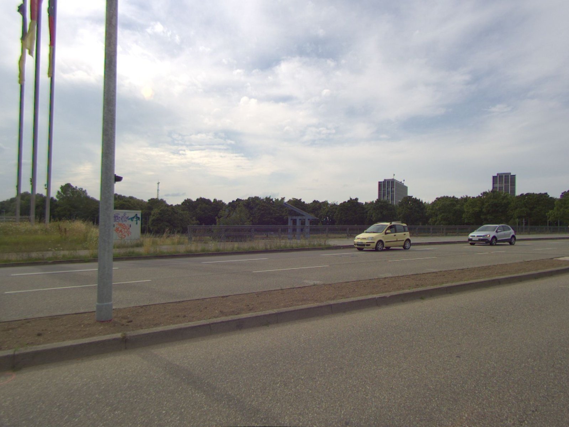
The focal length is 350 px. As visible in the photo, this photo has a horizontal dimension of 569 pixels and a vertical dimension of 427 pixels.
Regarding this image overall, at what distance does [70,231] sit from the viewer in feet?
68.2

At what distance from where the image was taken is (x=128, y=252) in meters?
15.3

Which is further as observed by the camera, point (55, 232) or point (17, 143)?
point (17, 143)

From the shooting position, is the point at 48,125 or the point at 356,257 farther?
the point at 48,125

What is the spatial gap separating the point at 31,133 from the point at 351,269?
990 inches

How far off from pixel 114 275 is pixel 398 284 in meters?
7.22

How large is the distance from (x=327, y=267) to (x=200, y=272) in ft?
12.4

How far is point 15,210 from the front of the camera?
93.2 feet

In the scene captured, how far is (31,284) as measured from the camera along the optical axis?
7908 mm

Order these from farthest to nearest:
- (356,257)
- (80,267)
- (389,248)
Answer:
1. (389,248)
2. (356,257)
3. (80,267)

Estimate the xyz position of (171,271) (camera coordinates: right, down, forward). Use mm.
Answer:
(-3348, 1650, 10190)

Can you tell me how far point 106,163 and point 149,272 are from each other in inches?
257

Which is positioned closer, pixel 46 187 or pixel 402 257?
pixel 402 257

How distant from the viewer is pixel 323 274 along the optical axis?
948 cm

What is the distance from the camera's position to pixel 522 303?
6309 millimetres

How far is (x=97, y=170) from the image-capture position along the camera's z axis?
14.0 feet

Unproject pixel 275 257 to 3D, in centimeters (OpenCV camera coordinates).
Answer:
(-37, 175, 1451)

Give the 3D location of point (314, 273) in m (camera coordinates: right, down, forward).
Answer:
(0.80, 1.58, 9.59)

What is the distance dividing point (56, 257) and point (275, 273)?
31.8 ft

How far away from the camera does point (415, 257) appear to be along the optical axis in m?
14.0

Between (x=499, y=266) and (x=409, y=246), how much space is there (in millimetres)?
10577

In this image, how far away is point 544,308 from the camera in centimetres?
607

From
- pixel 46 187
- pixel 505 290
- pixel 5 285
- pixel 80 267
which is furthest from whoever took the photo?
pixel 46 187
